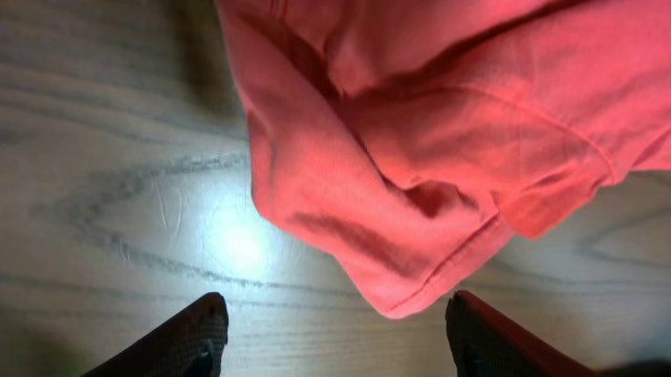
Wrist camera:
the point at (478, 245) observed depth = 18.9 cm.
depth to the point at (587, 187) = 19.0 cm.
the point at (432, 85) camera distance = 14.7 cm.
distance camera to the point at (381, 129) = 14.2 cm.
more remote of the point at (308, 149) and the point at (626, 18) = The point at (626, 18).
